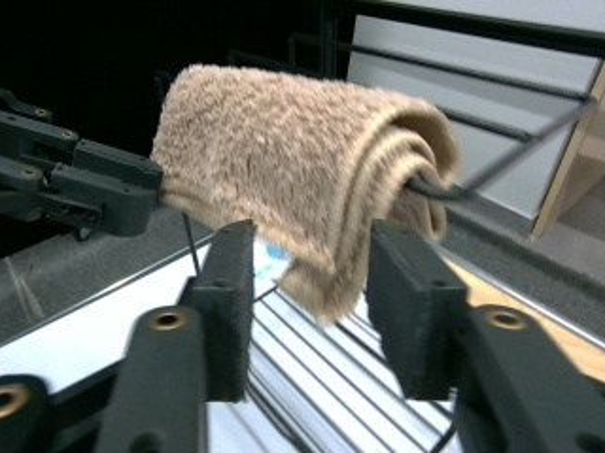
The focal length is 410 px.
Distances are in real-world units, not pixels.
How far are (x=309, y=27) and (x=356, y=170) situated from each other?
4.346 feet

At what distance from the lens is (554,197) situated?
52.01 inches

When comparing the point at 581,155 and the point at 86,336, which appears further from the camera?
the point at 581,155

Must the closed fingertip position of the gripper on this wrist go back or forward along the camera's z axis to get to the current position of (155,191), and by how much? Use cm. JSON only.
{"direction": "forward", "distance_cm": 7.3}

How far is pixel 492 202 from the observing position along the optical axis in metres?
1.47

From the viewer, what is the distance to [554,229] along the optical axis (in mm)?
1460

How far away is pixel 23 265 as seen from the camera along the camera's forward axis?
4.564ft

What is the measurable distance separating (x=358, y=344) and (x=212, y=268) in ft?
1.11

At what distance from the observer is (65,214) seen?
0.527 feet

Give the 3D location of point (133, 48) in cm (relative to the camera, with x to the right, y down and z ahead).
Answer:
(-49.5, -52.3, 116.7)

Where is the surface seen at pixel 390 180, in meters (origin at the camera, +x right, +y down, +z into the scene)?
(0.030, -0.016, 0.145)

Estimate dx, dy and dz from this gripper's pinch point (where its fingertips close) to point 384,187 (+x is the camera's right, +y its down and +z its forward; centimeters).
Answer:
(2.7, -2.0, 3.2)

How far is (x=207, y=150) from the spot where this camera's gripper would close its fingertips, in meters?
0.09

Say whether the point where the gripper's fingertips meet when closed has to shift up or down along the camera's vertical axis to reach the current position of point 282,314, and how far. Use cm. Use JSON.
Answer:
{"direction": "down", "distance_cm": 8.5}

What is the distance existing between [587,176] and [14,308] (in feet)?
6.42

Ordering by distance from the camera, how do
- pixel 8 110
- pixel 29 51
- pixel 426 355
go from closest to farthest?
pixel 426 355 → pixel 8 110 → pixel 29 51

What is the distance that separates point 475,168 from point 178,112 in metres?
1.44

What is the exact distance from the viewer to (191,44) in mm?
1267

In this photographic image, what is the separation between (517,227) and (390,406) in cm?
127.8

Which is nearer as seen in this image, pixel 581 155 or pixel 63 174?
pixel 63 174

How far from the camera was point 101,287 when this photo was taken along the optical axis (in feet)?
4.29

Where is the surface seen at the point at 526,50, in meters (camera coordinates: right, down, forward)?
(0.627, -0.497, 1.186)

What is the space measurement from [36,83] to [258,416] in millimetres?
1141

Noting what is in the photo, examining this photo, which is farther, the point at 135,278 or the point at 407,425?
the point at 135,278

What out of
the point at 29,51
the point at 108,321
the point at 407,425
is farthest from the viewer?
the point at 29,51

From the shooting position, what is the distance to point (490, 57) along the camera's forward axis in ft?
4.15

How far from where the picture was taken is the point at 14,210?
0.15 metres
